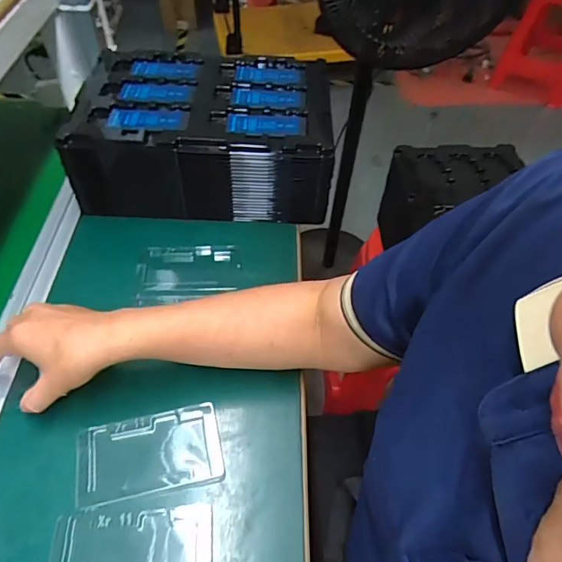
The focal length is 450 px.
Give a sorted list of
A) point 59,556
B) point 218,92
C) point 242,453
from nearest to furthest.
point 59,556 < point 242,453 < point 218,92

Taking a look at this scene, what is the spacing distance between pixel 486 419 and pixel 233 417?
289mm

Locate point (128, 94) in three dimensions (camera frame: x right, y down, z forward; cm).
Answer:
(-20.2, -24.7, 60.3)

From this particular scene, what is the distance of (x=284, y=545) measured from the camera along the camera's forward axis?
0.384 m

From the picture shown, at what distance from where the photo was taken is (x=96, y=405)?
43.8 centimetres

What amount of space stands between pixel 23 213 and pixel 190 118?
605mm

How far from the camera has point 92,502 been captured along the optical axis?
0.387 metres

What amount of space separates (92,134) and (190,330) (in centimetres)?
29.0

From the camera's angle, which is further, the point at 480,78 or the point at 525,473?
the point at 480,78

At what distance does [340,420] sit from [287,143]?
36.1 centimetres

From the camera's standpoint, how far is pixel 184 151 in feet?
1.789

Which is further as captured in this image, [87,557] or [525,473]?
[87,557]

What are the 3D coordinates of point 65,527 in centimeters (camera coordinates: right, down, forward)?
(-17.8, 20.4, 37.5)

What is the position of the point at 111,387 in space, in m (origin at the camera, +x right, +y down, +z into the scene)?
(-0.166, 0.104, 0.443)

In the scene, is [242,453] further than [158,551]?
Yes

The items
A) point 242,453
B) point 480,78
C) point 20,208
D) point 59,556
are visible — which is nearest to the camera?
point 59,556

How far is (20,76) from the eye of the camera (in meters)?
0.738

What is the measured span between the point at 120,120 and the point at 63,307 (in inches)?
10.21

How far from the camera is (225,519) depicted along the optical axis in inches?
15.48

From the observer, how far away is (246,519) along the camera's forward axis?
0.394 m

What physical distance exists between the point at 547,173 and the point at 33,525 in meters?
0.455

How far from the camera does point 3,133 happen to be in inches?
32.82

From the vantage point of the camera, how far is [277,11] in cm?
247.3
